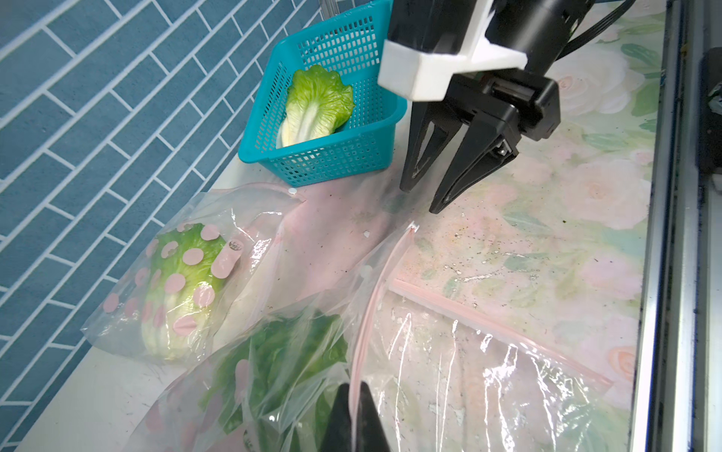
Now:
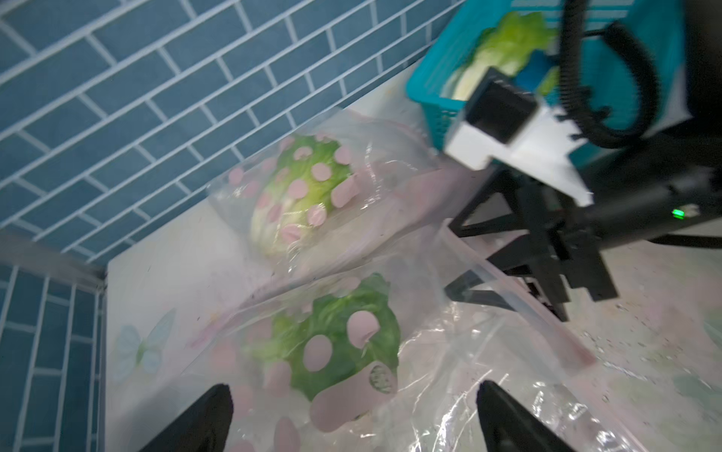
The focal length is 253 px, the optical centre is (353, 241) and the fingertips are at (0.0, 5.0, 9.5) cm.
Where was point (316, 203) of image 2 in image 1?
[198, 285]
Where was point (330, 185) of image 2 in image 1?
[208, 263]
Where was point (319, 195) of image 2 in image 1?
[201, 277]
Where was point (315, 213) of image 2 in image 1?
[201, 294]
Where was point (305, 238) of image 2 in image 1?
[202, 322]
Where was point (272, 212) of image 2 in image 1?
[157, 317]
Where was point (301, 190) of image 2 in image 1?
[179, 281]
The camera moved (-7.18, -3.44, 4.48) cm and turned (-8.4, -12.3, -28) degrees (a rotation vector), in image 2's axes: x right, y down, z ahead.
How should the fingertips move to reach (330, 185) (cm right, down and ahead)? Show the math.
In image 1: (208, 263)
Lens distortion: small
Corrected for the turn = (208, 263) rotated by (8.4, 12.3, 28) degrees = (284, 174)
Shift in x = 284 − 330 = -46 px
Pixels from centre = 284 − 353 = -69 px
Depth = (focal length × move right − pixels from centre × move ahead) / shift = (253 × (-7.18) − (-69) × 4.48) / (-46) = (-1816.54 − (-309.12)) / (-46) = -1507.42 / (-46) = 32.8 cm
Right of the camera ≈ -3.0 cm
Down from the camera ≈ -6.8 cm
Offset = (right, down, depth) − fingertips = (-3.0, -6.8, 32.8) − (0.0, 5.0, 9.5) = (-3.0, -11.8, 23.3) cm
Would closing now pinch that exact spot? no
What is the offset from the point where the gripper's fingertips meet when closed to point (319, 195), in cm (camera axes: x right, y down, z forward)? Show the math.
In image 1: (201, 277)
Lens distortion: small
Corrected for the turn = (201, 277) rotated by (8.4, 12.3, 28) degrees = (274, 183)
Shift in x = 274 − 319 = -45 px
Pixels from centre = 274 − 353 = -79 px
Depth = (focal length × move right − pixels from centre × move ahead) / shift = (253 × (-7.18) − (-79) × 4.48) / (-45) = (-1816.54 − (-353.92)) / (-45) = -1462.62 / (-45) = 32.5 cm
Right of the camera ≈ -4.4 cm
Down from the camera ≈ -5.6 cm
Offset = (right, down, depth) − fingertips = (-4.4, -5.6, 32.5) − (0.0, 5.0, 9.5) = (-4.4, -10.6, 23.0) cm
Would closing now pinch that exact spot? no
